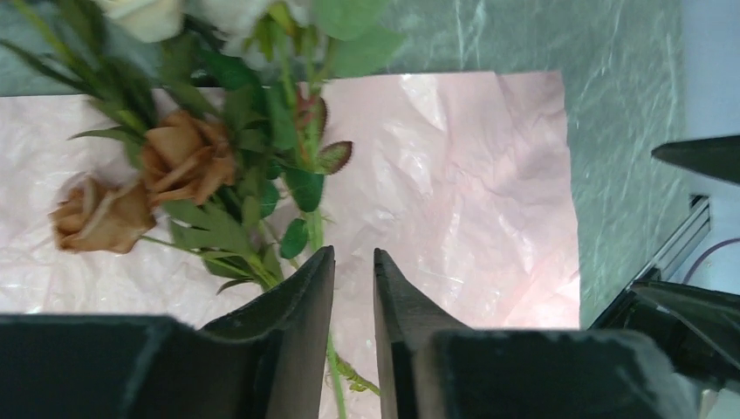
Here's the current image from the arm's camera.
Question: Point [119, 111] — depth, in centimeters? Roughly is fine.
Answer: 19 centimeters

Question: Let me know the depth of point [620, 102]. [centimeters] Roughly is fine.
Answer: 47 centimeters

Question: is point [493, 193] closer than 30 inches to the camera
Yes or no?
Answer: yes

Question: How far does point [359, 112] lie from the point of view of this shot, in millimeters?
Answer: 277 millimeters

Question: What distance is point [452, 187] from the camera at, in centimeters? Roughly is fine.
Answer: 34 centimeters

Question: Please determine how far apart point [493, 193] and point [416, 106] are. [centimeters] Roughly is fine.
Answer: 13 centimeters

